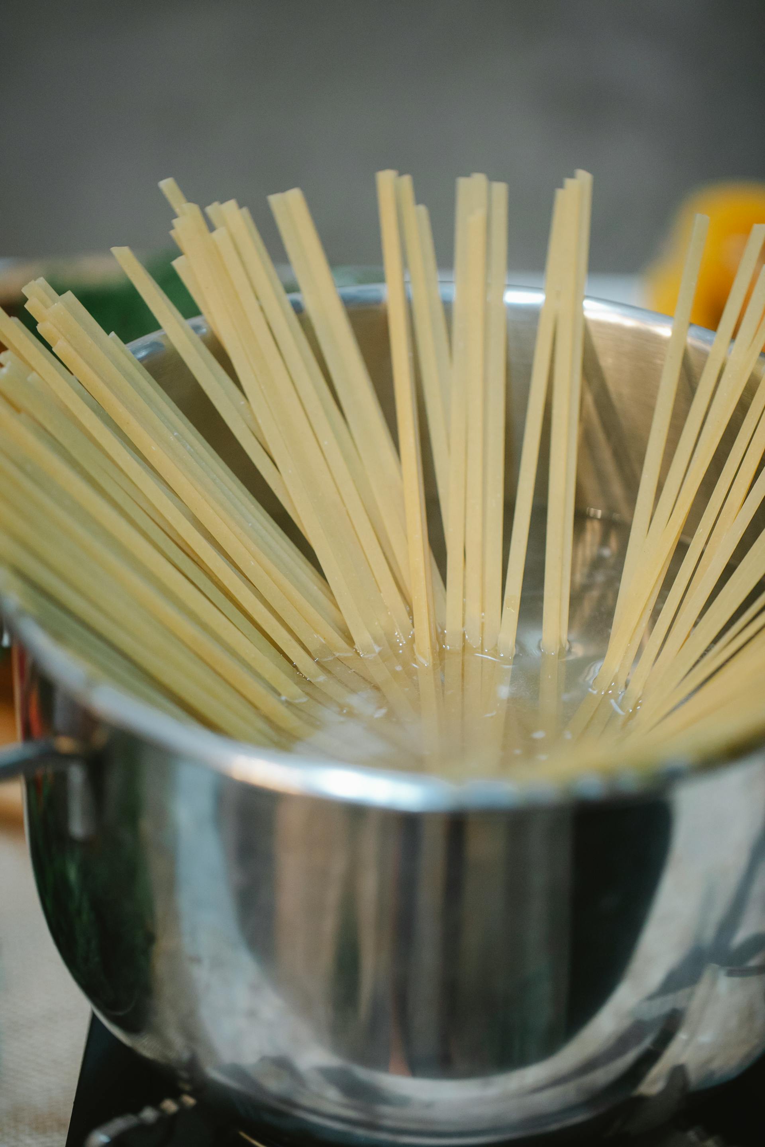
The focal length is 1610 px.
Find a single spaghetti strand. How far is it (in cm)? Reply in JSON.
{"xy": [410, 455], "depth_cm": 47.4}
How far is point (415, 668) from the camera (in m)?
0.471
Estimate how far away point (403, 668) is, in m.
0.471
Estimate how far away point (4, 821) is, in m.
0.479
